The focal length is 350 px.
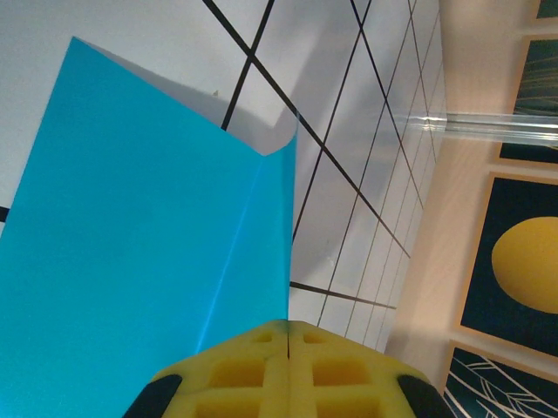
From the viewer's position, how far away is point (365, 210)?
14.38 inches

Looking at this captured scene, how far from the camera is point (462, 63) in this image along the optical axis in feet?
1.898

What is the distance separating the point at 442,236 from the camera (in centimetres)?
70.8

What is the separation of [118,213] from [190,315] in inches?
2.61

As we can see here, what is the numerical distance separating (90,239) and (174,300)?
0.171 feet

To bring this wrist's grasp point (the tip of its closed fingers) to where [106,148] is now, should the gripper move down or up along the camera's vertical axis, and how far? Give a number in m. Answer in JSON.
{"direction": "up", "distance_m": 0.055}

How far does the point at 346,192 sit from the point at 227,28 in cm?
19.0

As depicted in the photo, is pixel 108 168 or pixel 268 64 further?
pixel 268 64

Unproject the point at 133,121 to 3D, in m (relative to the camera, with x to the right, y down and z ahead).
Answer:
(-0.050, -0.031, 0.120)

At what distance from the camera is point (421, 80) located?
17.91 inches

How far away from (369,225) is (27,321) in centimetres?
33.4

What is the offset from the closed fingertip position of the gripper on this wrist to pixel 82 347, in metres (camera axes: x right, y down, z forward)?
(-0.070, 0.014, 0.027)

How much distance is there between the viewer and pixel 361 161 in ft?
1.062

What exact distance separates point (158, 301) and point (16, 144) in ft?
0.265

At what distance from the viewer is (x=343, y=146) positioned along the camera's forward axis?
0.913ft

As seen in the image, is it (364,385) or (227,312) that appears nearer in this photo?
(364,385)

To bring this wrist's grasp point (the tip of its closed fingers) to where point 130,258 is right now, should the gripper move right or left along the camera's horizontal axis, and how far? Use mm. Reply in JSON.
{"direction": "left", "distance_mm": 57}

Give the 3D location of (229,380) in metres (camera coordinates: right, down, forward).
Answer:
(-0.010, 0.036, 0.073)

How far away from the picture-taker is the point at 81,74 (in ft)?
0.335

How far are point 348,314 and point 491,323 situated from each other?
0.411 m

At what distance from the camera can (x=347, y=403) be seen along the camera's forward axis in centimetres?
5.9

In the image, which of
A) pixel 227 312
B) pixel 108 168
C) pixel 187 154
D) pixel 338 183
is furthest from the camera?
pixel 338 183

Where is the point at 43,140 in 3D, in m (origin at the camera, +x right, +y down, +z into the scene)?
(-0.067, -0.020, 0.097)

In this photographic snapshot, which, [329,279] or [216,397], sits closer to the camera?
[216,397]

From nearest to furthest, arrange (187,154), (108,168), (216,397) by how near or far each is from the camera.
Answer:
(216,397) < (108,168) < (187,154)

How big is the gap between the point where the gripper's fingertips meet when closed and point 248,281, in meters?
0.083

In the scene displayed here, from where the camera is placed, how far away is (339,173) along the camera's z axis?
0.285m
